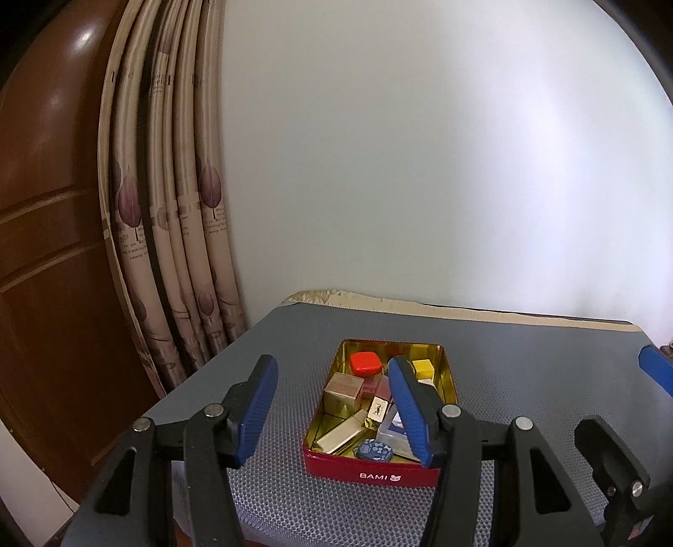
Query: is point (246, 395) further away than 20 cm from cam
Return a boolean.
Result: False
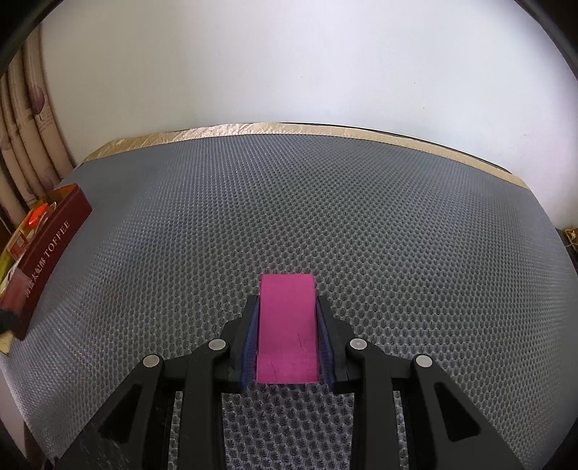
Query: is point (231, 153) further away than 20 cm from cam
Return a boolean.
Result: True
